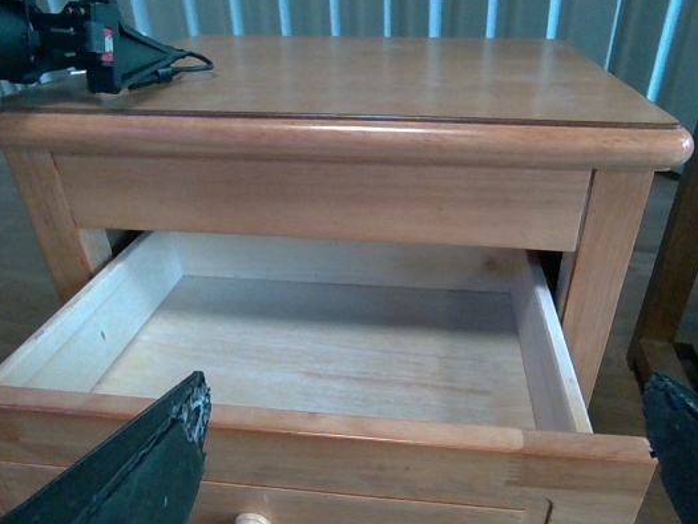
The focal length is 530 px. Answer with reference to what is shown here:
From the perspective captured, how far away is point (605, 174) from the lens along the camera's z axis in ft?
1.08

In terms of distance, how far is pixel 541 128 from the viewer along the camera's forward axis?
31.7cm

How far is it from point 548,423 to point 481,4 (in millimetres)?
1442

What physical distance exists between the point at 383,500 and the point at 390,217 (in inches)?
7.33

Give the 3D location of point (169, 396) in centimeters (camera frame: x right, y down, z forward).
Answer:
(-3.1, 2.3, 9.3)

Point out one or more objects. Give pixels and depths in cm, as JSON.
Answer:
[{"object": "darker wooden stand", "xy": [694, 206], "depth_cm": 68.9}]

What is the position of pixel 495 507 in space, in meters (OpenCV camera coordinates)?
(0.069, 0.115, 0.244)

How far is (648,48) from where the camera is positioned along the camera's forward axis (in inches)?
56.41

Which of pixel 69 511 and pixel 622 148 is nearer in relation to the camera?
pixel 69 511

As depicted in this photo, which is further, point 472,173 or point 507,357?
point 507,357

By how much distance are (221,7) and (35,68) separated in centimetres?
142.7

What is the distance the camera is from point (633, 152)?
309 millimetres

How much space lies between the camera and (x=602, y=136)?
1.019 feet

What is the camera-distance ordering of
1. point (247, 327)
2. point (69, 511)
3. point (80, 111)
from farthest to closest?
point (247, 327) → point (80, 111) → point (69, 511)

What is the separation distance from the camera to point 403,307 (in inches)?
19.43

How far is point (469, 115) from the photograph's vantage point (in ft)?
1.09

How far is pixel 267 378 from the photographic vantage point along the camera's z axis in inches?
16.71

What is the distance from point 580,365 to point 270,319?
268 mm
